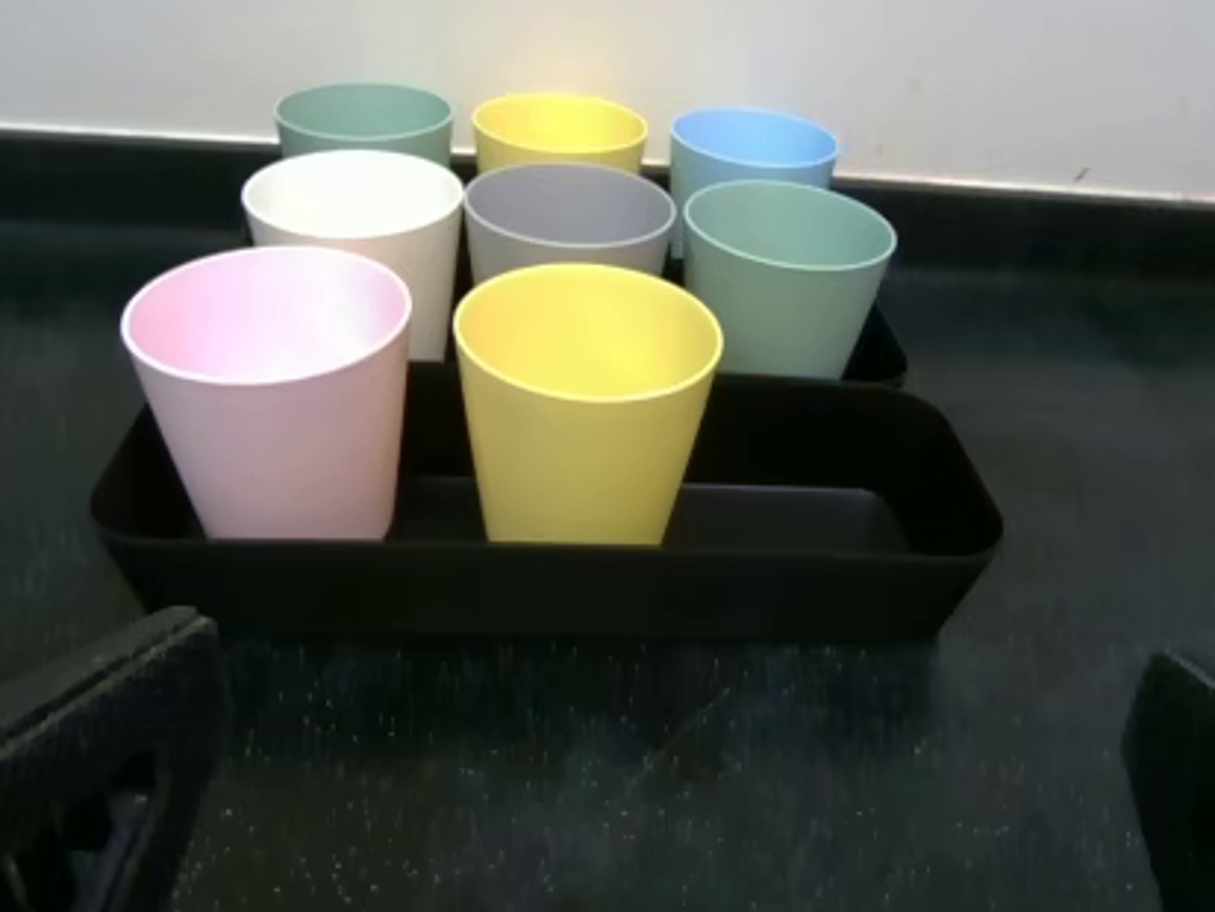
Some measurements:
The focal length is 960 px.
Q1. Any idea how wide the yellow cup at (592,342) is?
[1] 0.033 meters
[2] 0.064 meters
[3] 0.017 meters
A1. 2

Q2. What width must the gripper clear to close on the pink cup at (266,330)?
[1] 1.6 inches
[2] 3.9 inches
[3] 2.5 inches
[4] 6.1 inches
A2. 3

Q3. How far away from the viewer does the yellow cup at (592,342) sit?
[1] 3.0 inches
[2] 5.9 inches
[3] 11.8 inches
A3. 3

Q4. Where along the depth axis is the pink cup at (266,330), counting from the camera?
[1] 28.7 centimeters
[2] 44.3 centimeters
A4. 1

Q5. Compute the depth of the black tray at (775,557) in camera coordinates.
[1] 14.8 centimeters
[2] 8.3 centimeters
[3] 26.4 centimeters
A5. 3

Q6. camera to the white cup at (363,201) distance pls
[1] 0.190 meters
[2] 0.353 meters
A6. 2

